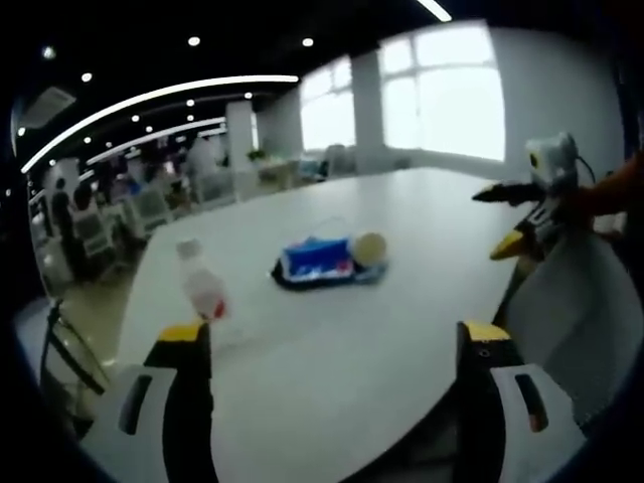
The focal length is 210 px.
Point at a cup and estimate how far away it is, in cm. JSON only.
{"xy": [368, 248], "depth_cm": 42.1}
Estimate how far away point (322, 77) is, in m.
3.431
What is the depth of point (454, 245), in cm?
51.8
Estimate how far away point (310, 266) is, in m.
0.422
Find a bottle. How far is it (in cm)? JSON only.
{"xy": [205, 290], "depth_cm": 22.8}
